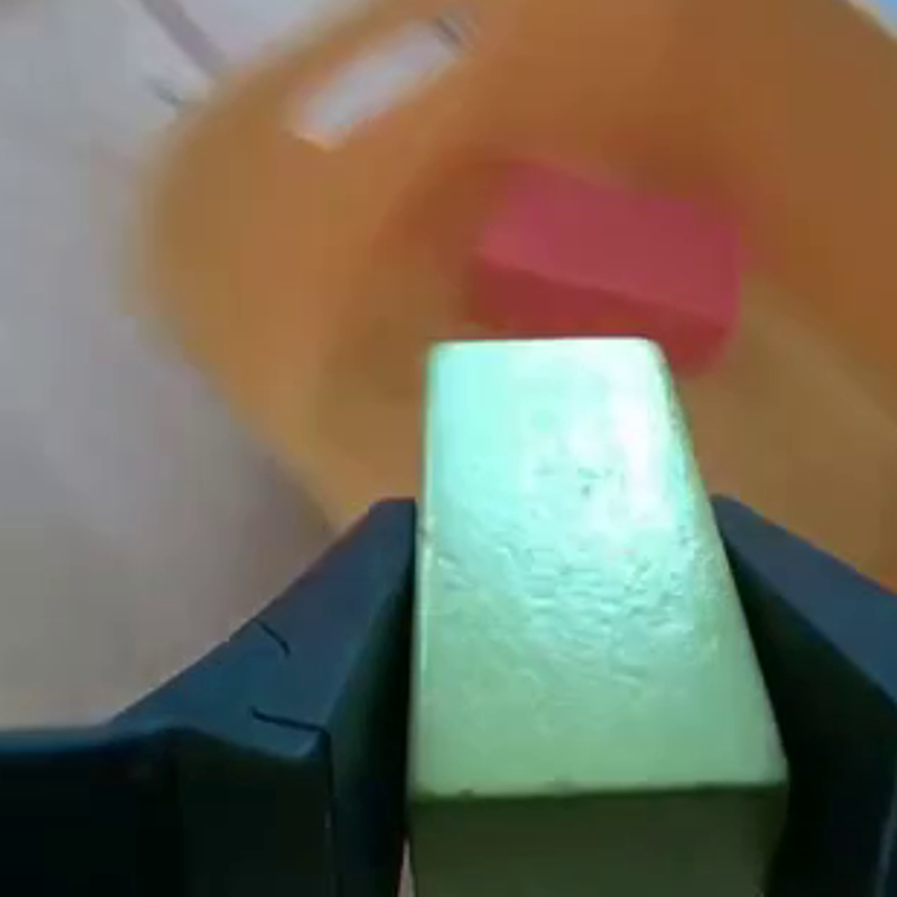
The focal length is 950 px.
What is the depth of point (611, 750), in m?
0.072
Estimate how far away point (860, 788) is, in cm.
6.5
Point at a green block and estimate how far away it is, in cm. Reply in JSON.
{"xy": [593, 732], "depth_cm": 7.3}
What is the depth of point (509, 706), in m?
0.075
